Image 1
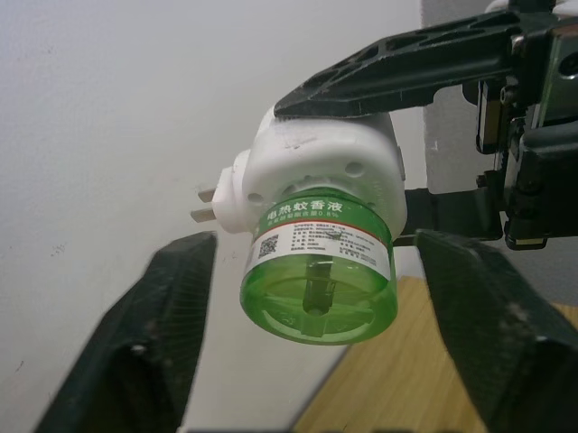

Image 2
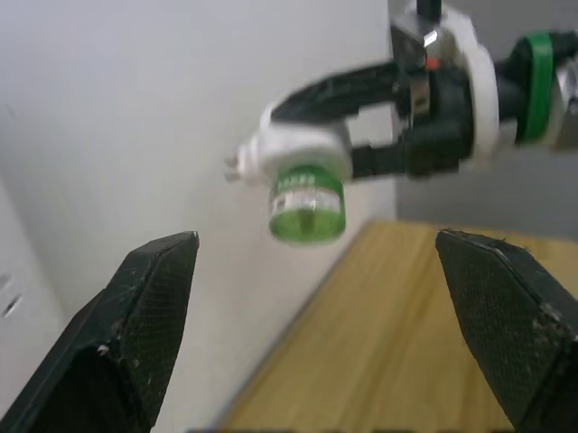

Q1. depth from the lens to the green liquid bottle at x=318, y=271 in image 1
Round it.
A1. Looks like 3 inches.

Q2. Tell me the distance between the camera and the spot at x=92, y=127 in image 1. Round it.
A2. I'd estimate 9 inches.

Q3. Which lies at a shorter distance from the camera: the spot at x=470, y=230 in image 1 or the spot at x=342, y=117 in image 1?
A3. The spot at x=342, y=117 in image 1, it seems.

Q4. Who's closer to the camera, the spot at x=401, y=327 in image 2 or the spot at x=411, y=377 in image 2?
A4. The nearer one is the spot at x=411, y=377 in image 2.

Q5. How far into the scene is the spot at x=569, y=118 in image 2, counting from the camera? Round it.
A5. It's roughly 6 inches from the lens.

